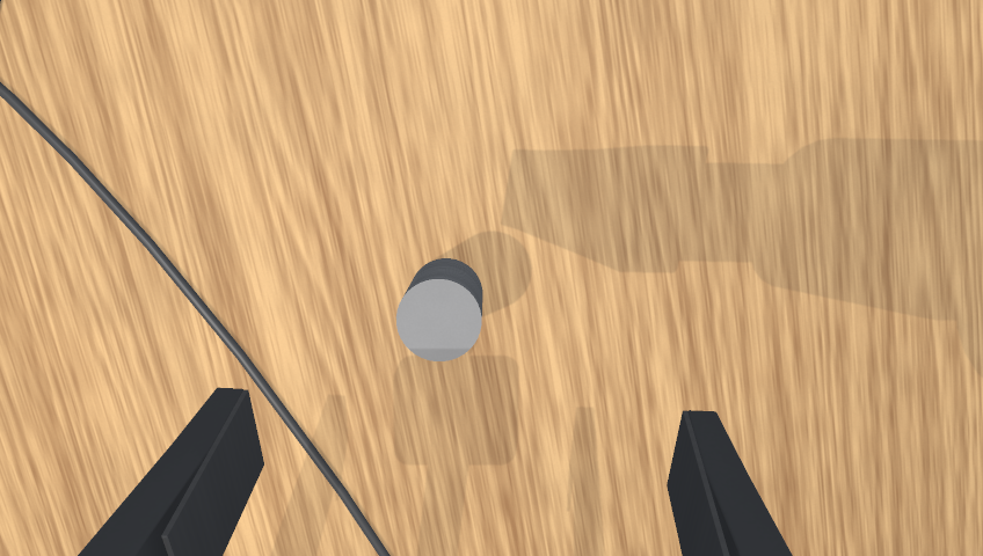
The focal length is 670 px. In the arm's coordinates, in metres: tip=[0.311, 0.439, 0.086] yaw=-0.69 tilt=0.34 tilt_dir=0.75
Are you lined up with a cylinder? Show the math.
Cylinder: pixel (441, 311)
Spot straight below the gripper: (473, 318)
Offset right in the image ~ -0.013 m
Offset up in the image ~ 0.003 m
Image right, in the arm's axes = (cos(yaw), sin(yaw)) = (cos(-0.69), sin(-0.69)) = (0.771, -0.637)
Image up, in the arm's axes = (-sin(yaw), cos(yaw)) = (0.637, 0.771)
Move = offset right * image right + offset up * image up = -0.013 * (0.771, -0.637) + 0.003 * (0.637, 0.771) = (-0.008, 0.011) m
New position = tip + move = (0.311, 0.439) + (-0.008, 0.011) = (0.303, 0.450) m
Length of the move = sqrt((-0.008)**2 + 0.011**2) = 0.014 m
Lined up (within 0.02 m)? 0.014 < 0.02, so yes
